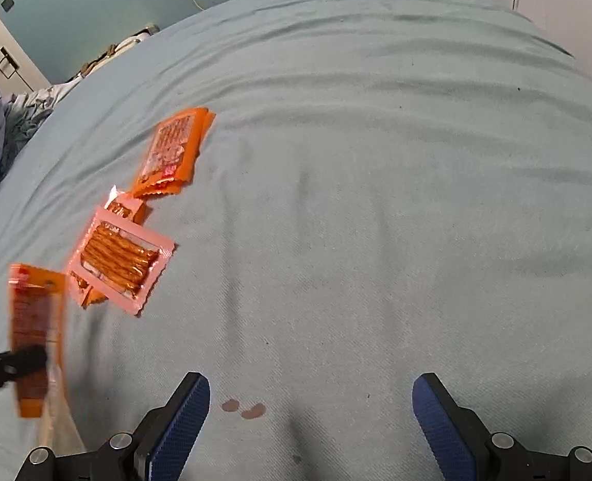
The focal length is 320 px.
Query: Locate an orange packet and estimate the distance from the camera (m).
Result: (172, 152), 0.282 m
